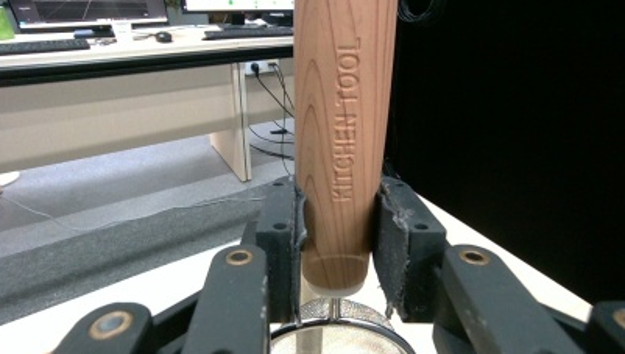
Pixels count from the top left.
**What's the camera depth reading for the wooden handle located at [340, 109]? Measure in centimetres.**
8.6 cm.

**Judge whether the spot at pixel [151, 60] lies more than 240 cm away from the camera.**
Nope.

**Report the depth value at the spot at pixel [21, 297]. Measure in centimetres.**
121.2 cm.

**The spot at pixel [233, 318] is how far from the camera? Measure in centimetres.**
5.4 cm.

**Between the spot at pixel [342, 158] and the spot at pixel [499, 109], which is at greater depth?**
The spot at pixel [499, 109].

**What's the camera-distance offset of the spot at pixel [41, 186] beyond the spot at pixel [11, 169]? Measure in centimetres.**
51.1 cm.

**How far is it from the spot at pixel [21, 297] over to the wooden handle located at [340, 109]? Measure in centimetres.**
162.0 cm.

